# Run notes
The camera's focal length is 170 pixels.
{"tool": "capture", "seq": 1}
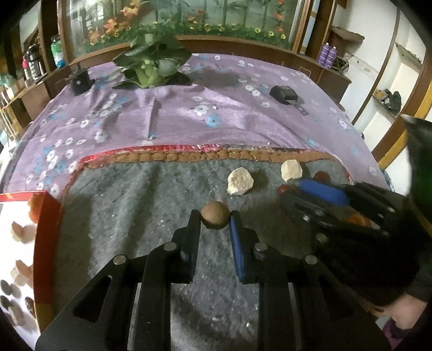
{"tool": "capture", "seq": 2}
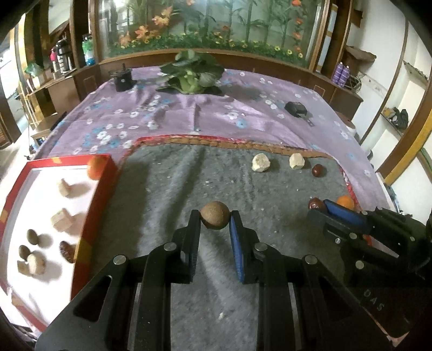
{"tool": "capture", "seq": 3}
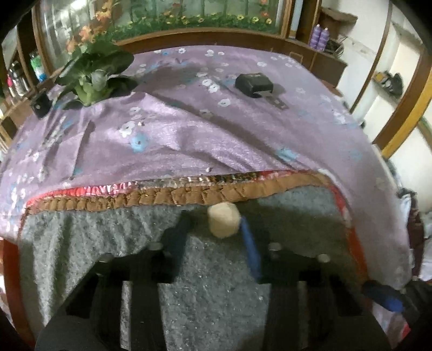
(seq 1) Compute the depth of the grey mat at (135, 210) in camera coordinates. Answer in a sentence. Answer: Measured from the camera, the grey mat at (135, 210) is 5.7 inches away.
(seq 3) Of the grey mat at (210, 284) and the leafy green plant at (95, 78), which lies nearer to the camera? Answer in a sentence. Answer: Of the leafy green plant at (95, 78) and the grey mat at (210, 284), the one nearer the lens is the grey mat.
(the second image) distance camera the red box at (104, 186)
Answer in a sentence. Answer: The red box at (104, 186) lies at roughly 7.0 inches from the camera.
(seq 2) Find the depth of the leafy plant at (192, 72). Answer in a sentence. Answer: The image puts the leafy plant at (192, 72) at a depth of 13.3 inches.
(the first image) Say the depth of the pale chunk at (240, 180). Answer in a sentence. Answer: In camera coordinates, the pale chunk at (240, 180) has a depth of 6.3 inches.
